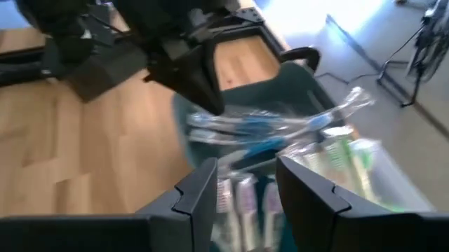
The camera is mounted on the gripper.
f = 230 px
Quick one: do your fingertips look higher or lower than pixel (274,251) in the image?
higher

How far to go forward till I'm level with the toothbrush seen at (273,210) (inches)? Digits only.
3.7

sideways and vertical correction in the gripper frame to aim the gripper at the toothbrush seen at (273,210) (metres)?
0.036 right / 0.108 down

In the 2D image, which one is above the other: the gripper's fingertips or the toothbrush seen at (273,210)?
the gripper's fingertips

